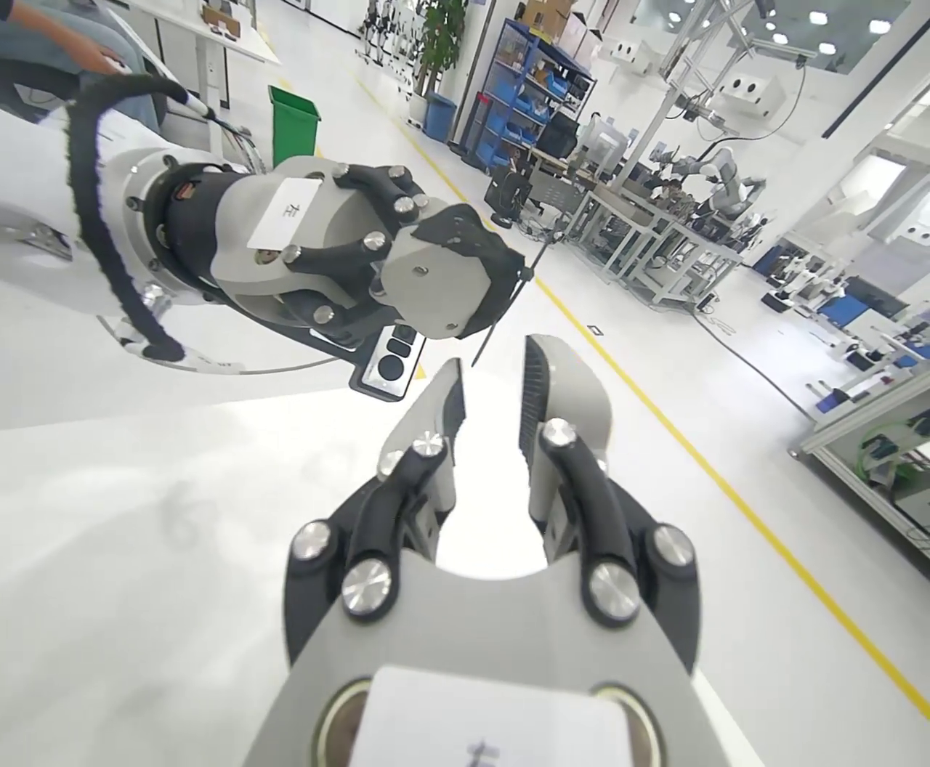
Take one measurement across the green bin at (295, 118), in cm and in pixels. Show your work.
True span: about 24.7 cm
Edges: (273, 125), (318, 123)
Span in pixels = sqrt((318 - 273)^2 + (125 - 123)^2) = 45 px
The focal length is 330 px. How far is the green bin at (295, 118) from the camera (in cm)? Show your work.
Depth = focal length * true span / span in pixels = 330 * 24.7 / 45 = 181.1 cm
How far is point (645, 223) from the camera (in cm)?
357.7
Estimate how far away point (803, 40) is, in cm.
417.7
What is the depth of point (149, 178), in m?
0.136
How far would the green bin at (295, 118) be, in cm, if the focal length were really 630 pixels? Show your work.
Depth = focal length * true span / span in pixels = 630 * 24.7 / 45 = 345.8 cm
